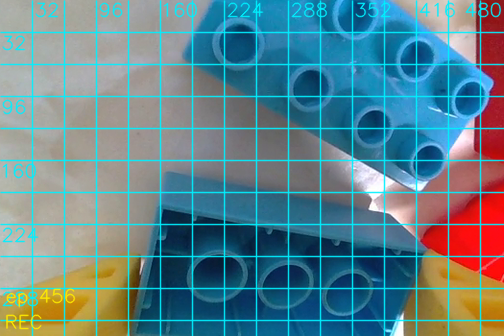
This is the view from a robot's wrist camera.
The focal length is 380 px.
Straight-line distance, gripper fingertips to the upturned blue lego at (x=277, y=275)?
0.9 cm
